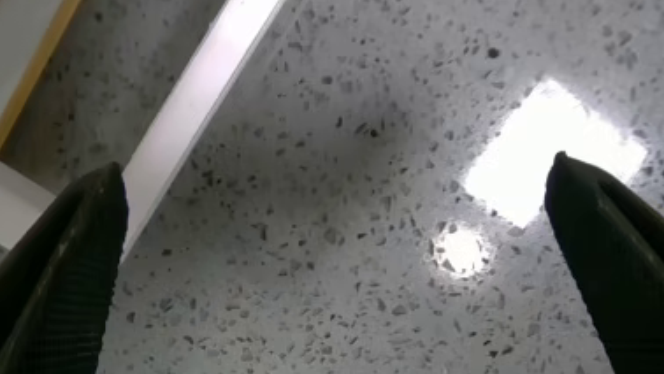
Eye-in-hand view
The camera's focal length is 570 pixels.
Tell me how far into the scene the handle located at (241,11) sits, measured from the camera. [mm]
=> ~145 mm
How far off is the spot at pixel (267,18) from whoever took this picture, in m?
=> ~0.148 m
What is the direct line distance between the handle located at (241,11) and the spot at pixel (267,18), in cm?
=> ~0.7 cm
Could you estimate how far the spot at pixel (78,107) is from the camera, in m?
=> ~0.184 m
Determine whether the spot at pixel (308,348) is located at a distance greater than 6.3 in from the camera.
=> yes
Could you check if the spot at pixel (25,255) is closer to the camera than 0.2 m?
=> yes
